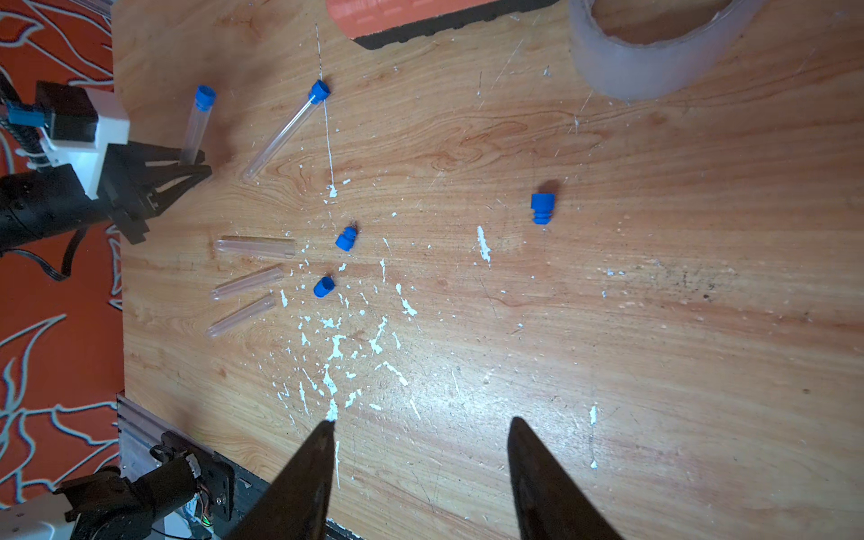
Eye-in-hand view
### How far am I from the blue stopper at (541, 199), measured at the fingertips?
Right now, the blue stopper at (541, 199) is 17.5 cm from the gripper tips.

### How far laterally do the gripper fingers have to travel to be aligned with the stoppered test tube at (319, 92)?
To line the gripper up with the stoppered test tube at (319, 92), it needs to move 11.1 cm to the left.

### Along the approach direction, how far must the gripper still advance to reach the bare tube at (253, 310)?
In the gripper's forward direction, the gap from the tips to the bare tube at (253, 310) measures 26.1 cm.

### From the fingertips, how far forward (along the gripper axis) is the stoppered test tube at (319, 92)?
The along-axis distance from the fingertips to the stoppered test tube at (319, 92) works out to 29.4 cm.

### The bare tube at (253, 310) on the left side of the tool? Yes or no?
yes

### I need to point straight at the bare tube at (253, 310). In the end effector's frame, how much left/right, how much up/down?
The sideways and vertical offset from the gripper's axis to the bare tube at (253, 310) is 22.2 cm to the left and 13.8 cm down.

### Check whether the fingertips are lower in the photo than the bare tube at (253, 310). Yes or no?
Yes.

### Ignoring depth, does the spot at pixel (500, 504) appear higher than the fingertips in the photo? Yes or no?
No.

